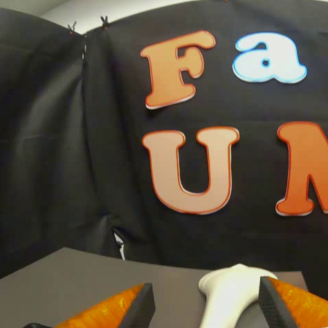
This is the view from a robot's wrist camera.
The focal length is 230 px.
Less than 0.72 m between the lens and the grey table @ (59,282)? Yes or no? yes
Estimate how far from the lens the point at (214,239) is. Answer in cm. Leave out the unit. 72.5
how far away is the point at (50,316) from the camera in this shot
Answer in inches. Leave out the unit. 8.8
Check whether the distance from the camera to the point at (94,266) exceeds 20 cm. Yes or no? yes
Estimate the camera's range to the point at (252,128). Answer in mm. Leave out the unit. 659
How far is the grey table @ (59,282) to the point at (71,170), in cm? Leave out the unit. 60.3
